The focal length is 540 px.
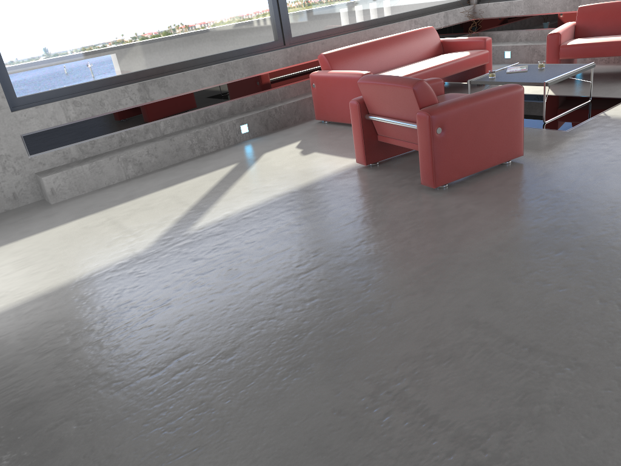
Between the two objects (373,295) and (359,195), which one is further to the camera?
(359,195)

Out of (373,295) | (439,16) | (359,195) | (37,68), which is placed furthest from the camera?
(439,16)

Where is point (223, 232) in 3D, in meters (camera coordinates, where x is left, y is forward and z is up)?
(0.70, 4.30, 0.00)

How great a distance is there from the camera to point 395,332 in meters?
2.74

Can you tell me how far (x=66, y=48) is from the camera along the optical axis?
590 cm

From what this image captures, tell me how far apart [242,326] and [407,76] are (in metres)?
4.72

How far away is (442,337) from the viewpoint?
265 centimetres

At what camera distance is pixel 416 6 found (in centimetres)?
908

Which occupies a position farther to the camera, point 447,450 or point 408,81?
point 408,81

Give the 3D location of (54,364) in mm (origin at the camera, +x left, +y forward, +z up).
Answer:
(1405, 2950, -720)

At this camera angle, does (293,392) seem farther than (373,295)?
No

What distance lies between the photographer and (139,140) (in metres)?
6.48

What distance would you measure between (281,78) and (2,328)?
5206mm

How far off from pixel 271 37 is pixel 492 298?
225 inches

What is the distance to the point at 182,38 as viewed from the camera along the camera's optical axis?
21.9ft

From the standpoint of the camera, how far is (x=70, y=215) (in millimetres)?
5299

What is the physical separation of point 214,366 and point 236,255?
1258 millimetres

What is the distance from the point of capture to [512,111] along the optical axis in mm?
4501

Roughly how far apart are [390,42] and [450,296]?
5560mm

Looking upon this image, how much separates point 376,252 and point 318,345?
1.04 metres

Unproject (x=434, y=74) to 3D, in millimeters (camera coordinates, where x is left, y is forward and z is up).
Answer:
(-1612, 6990, 2053)

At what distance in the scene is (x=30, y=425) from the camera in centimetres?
252

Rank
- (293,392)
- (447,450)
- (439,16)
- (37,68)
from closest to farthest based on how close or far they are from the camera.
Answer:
(447,450), (293,392), (37,68), (439,16)
